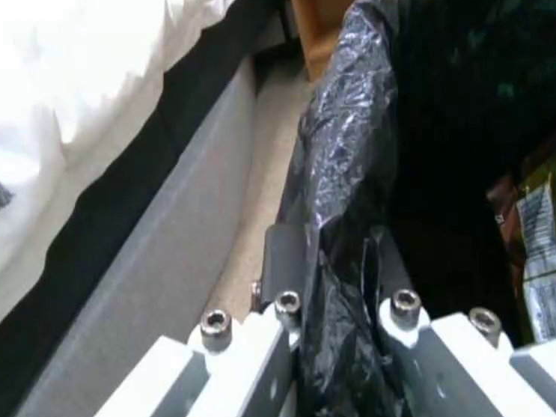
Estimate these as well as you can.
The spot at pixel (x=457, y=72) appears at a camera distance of 0.167 m.
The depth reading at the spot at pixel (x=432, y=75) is 0.163 m.
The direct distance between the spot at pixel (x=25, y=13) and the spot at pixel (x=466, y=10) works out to 0.397 m.
